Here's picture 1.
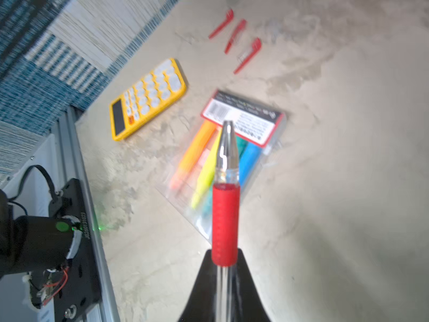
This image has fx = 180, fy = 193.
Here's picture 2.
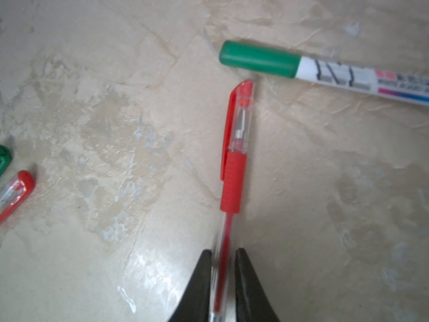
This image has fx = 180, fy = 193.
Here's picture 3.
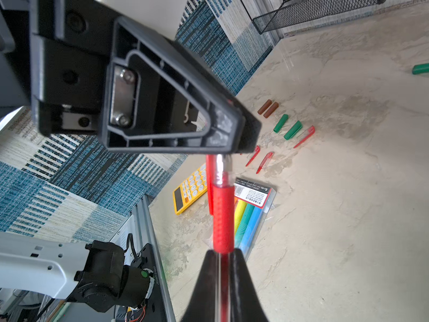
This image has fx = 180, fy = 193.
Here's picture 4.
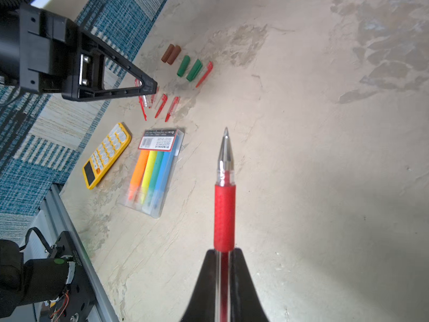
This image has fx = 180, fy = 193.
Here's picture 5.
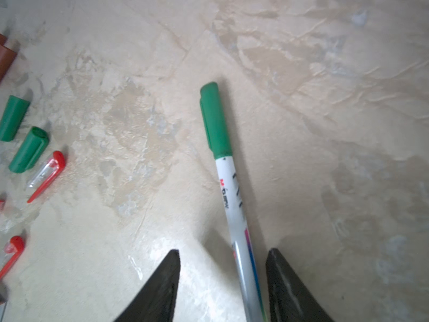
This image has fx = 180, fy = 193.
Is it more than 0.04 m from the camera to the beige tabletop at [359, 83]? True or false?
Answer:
true
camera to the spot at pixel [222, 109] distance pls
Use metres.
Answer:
0.109 m
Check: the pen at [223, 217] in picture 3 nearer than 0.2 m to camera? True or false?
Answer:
true
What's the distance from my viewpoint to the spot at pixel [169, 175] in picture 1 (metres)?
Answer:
0.217 m
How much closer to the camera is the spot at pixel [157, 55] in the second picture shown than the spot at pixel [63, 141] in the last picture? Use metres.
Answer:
0.042 m
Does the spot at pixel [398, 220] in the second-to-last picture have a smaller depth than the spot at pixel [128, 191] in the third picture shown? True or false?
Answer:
true
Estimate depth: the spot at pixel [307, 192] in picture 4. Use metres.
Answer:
0.185 m
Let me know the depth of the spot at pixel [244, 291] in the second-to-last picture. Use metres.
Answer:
0.067 m
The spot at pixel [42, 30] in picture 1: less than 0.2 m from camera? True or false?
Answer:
false
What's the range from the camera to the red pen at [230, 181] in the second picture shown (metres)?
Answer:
0.095 m
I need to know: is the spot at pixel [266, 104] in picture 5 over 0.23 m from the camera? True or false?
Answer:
false
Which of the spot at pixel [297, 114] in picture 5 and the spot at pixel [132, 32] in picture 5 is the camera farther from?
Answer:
the spot at pixel [132, 32] in picture 5
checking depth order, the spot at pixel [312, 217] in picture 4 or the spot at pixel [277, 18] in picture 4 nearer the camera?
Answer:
the spot at pixel [312, 217] in picture 4
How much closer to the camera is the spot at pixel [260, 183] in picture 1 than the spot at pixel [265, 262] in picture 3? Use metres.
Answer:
0.091 m
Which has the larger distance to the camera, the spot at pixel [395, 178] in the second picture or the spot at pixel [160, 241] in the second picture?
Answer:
the spot at pixel [160, 241] in the second picture
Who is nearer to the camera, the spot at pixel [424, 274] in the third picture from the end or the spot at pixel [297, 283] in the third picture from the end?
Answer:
the spot at pixel [424, 274] in the third picture from the end
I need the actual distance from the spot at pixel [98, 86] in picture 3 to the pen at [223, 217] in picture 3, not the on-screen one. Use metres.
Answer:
0.093 m
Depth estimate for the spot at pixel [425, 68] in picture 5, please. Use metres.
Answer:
0.079 m
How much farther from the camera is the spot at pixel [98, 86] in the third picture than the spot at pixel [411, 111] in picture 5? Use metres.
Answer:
0.022 m
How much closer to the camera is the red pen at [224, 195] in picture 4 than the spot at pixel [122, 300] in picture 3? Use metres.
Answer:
0.260 m
